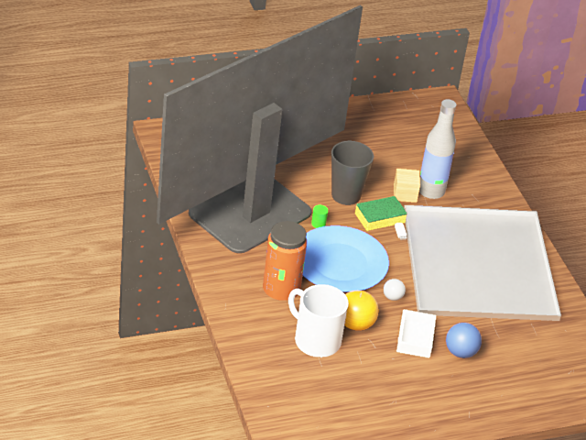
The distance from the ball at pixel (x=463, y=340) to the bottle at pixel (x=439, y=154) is forty-eight centimetres.
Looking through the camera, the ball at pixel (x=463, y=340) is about three hundred five centimetres away.
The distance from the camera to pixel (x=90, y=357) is three hundred ninety-three centimetres.
